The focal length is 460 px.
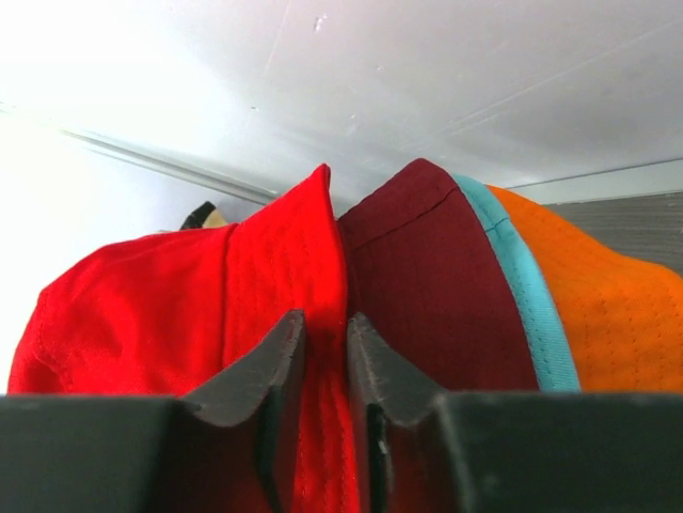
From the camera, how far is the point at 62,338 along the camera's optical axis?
163mm

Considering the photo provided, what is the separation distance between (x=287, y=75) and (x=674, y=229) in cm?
26.6

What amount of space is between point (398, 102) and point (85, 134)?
71.5 cm

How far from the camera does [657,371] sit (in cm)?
15.1

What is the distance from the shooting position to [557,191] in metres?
0.364

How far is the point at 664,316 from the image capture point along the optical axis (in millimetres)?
152

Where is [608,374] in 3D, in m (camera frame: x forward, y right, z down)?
(0.151, 0.087, 0.039)

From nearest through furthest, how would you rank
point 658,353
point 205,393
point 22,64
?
1. point 205,393
2. point 658,353
3. point 22,64

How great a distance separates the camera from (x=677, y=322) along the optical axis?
0.497ft

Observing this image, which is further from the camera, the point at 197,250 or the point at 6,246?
the point at 6,246

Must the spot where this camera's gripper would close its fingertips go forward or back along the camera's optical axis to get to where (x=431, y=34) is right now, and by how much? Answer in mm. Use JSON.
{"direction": "forward", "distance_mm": 86}

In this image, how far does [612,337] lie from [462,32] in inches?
6.18

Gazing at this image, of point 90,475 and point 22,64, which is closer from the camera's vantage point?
point 90,475

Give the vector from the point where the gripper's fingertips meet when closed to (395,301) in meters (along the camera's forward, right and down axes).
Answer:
(0.012, 0.024, -0.004)

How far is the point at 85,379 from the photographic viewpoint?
163 millimetres

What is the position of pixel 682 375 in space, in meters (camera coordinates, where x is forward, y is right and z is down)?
(0.150, 0.111, 0.039)

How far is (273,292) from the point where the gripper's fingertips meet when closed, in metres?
0.020

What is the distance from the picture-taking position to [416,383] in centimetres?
8.5

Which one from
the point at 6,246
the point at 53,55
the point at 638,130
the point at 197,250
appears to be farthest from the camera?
the point at 6,246

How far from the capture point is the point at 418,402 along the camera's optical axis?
76 millimetres

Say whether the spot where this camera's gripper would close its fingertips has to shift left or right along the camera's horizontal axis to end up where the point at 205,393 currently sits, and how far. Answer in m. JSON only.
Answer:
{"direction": "left", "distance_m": 0.018}

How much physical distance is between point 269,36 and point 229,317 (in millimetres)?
203

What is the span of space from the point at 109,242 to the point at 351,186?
505mm

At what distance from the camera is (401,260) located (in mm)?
170

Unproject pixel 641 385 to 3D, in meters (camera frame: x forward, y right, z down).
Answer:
(0.151, 0.098, 0.042)

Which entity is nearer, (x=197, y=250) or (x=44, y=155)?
(x=197, y=250)

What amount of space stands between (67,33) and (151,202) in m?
0.524
